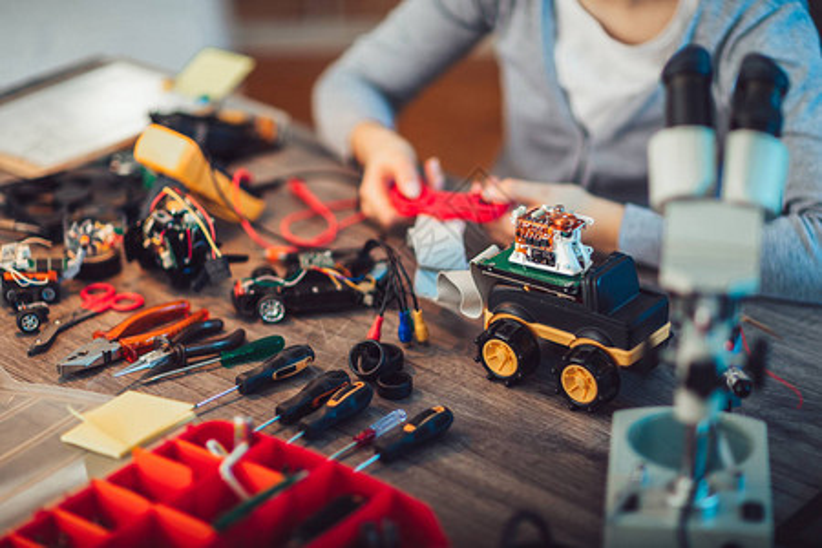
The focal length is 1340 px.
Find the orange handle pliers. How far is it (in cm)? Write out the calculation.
Pixel: (132, 337)
Endpoints: (57, 369), (205, 309)
Size in pixels = √((205 - 57)² + (369 - 309)²) = 160 px
Real size ≈ 14.3 cm
Depth = focal length · real size / size in pixels = 1340 · 14.3 / 160 = 119.8 cm
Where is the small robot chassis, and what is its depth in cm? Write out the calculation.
Pixel: (565, 309)
Endpoints: (490, 256), (638, 362)
Size in pixels = √((638 - 490)² + (362 - 256)²) = 182 px
Real size ≈ 14.9 cm
Depth = focal length · real size / size in pixels = 1340 · 14.9 / 182 = 109.7 cm
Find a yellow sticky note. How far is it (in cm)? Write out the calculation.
Pixel: (126, 422)
Endpoints: (63, 441), (190, 406)
Size in pixels = √((190 - 63)² + (441 - 406)²) = 132 px
Real size ≈ 10.6 cm
Depth = focal length · real size / size in pixels = 1340 · 10.6 / 132 = 107.6 cm
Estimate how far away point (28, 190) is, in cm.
146.3
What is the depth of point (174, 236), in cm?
126.9
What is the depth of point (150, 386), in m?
1.133
